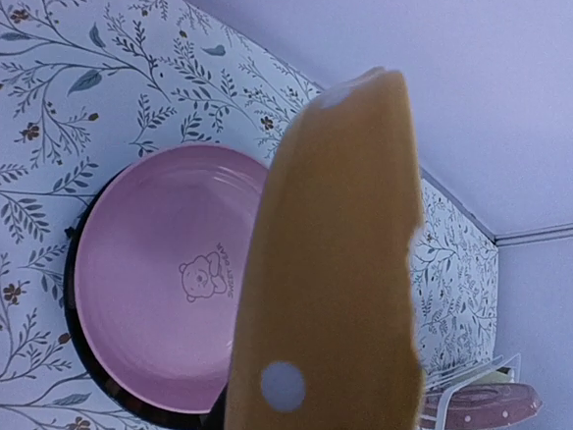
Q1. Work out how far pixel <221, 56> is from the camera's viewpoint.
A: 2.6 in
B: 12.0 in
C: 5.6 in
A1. B

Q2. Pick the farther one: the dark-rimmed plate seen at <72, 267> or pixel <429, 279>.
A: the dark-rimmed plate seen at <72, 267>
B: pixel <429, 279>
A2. B

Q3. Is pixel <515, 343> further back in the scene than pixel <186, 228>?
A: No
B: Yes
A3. B

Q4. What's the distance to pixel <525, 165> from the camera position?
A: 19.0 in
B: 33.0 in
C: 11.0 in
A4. A

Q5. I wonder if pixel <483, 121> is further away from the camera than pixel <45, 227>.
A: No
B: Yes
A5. B

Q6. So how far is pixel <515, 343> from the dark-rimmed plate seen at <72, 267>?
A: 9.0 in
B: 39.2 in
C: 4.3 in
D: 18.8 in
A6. B

